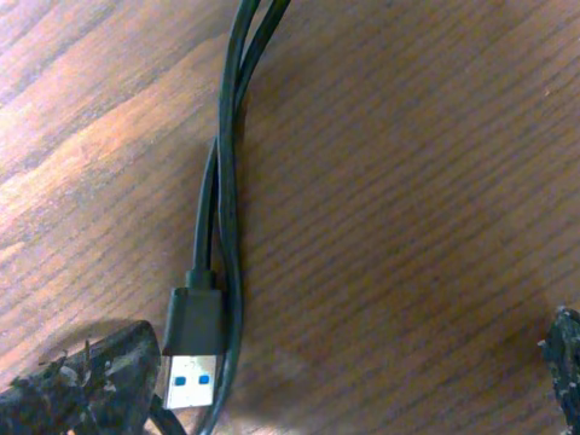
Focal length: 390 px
The distance from the camera to the black usb plug @ (193, 338) comes out to 106 mm.
The left/right displacement of the black usb plug @ (193, 338) relative to the tool tip is 41 mm to the left.
